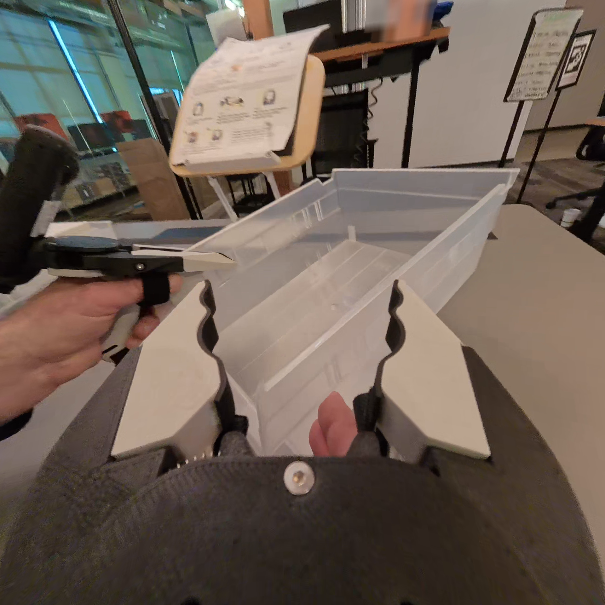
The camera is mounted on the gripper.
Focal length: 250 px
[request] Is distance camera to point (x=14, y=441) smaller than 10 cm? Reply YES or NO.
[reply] NO
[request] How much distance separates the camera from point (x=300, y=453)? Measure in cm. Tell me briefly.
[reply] Point (x=300, y=453) appears at a camera distance of 15.7 cm.
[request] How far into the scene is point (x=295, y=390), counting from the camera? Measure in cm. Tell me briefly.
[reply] From where the picture was taken, point (x=295, y=390) is about 13.4 cm away.
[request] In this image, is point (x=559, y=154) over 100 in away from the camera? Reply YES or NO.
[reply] YES
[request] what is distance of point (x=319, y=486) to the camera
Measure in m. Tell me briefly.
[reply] Seen from the camera, point (x=319, y=486) lies at a depth of 0.049 m.
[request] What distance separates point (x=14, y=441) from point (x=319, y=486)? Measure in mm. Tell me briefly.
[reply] Going straight from point (x=14, y=441) to point (x=319, y=486) covers 376 mm.
